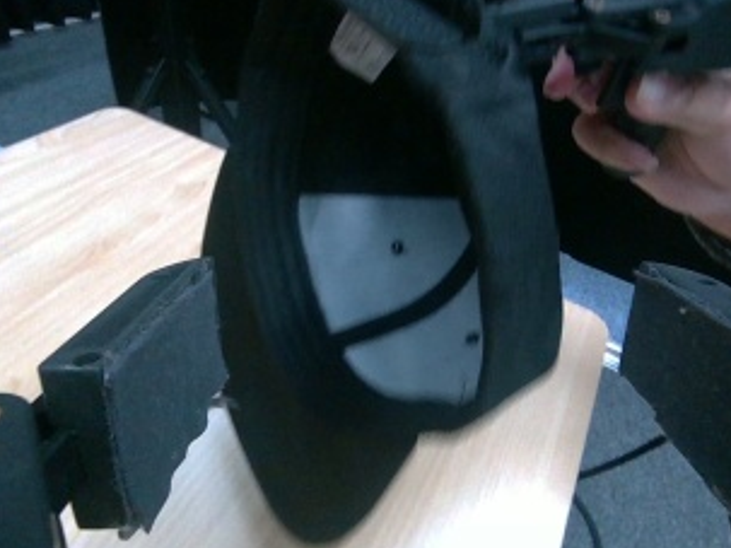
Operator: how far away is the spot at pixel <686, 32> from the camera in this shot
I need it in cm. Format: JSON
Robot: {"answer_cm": 16.8}
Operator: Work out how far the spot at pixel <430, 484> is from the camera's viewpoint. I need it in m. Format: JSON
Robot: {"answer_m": 0.331}
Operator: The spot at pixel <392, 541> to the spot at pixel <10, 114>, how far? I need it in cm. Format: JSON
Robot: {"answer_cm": 197.5}
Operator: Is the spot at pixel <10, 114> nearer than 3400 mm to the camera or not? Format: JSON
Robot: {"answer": true}
